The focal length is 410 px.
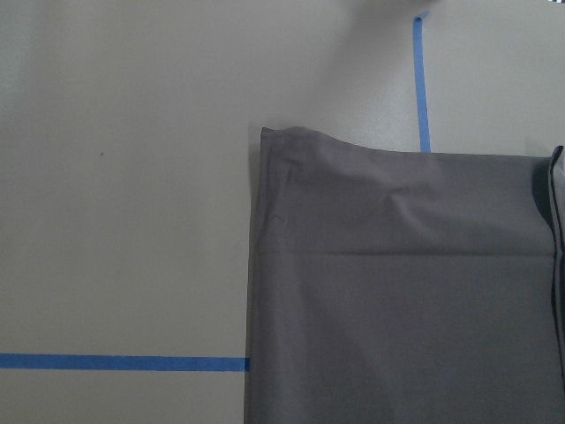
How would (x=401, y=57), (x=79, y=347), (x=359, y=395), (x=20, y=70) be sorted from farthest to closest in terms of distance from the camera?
1. (x=401, y=57)
2. (x=20, y=70)
3. (x=359, y=395)
4. (x=79, y=347)

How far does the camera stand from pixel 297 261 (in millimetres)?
340

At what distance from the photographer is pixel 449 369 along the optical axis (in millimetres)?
336

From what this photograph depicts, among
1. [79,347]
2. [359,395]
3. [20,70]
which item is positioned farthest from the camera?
[20,70]

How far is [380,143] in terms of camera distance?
385mm

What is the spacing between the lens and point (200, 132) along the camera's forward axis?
358 millimetres

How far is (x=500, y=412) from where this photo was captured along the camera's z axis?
13.11 inches

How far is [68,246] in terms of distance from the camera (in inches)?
12.37

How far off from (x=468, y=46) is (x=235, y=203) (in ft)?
0.996

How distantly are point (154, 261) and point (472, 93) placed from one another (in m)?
0.349

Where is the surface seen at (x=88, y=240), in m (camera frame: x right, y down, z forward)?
(-0.150, 0.020, 0.318)

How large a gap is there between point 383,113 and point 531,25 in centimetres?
22.5

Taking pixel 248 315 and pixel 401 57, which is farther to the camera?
pixel 401 57

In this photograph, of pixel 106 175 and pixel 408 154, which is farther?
pixel 408 154

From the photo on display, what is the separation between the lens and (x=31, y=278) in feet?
0.996

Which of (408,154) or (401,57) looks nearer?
(408,154)

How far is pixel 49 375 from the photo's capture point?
288mm

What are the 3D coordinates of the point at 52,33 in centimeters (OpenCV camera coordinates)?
(-20.2, -15.9, 35.8)

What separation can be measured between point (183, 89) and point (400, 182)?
0.699 ft

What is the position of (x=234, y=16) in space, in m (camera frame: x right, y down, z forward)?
(-0.047, -0.190, 0.395)

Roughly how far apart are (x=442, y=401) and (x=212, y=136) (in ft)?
0.952

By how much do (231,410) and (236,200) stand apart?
0.162 meters

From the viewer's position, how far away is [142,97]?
0.357 metres
